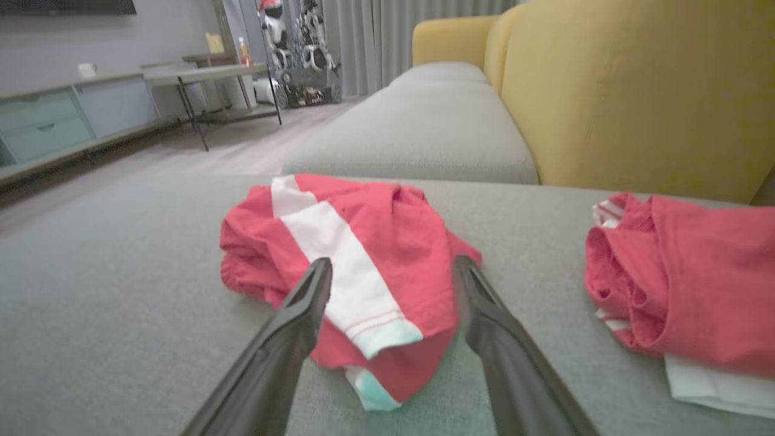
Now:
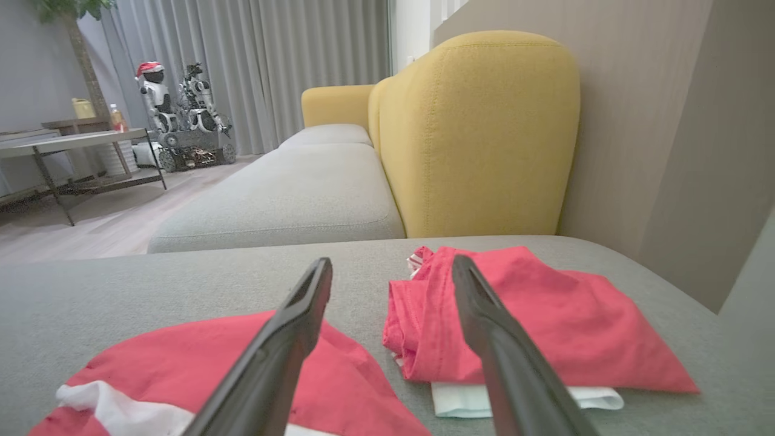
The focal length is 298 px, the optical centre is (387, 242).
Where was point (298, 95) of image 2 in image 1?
[409, 30]
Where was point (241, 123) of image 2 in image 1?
[349, 62]
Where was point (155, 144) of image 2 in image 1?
[273, 80]
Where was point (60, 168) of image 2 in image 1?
[196, 99]
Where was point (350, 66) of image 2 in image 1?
out of view
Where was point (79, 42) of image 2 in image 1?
out of view
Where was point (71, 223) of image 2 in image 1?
[206, 148]
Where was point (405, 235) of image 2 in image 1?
[540, 186]
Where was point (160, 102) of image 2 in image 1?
[278, 38]
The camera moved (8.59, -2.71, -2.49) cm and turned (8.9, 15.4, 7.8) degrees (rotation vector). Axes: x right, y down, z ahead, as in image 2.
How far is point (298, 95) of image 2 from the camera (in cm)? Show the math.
In image 1: (409, 30)
Lens distortion: small
Without the rotation = (409, 30) rotated by (-8.9, -15.4, -7.8) degrees = (305, 93)
Disparity in x = 305 - 298 = 7 px, too small to triangulate
Depth by eye ≈ 342.6 cm
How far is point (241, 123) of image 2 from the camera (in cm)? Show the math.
In image 1: (349, 62)
Lens distortion: small
Without the rotation = (349, 62) rotated by (-8.9, -15.4, -7.8) degrees = (247, 121)
Disparity in x = 247 - 241 = 6 px, too small to triangulate
Depth by eye ≈ 347.9 cm
